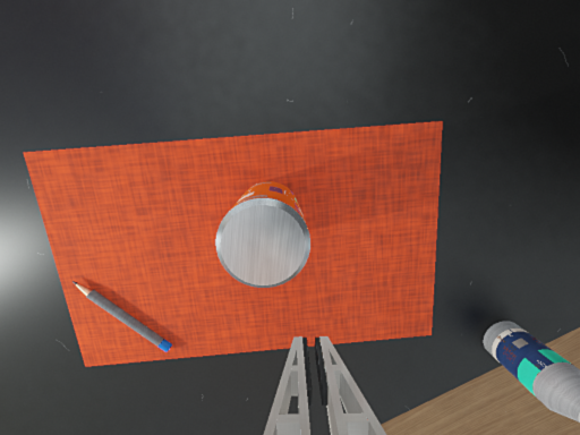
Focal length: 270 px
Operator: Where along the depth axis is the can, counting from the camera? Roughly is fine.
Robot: roughly 185 millimeters
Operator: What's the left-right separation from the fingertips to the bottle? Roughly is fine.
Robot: 250 millimeters right
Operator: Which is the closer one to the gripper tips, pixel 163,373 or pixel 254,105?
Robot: pixel 254,105
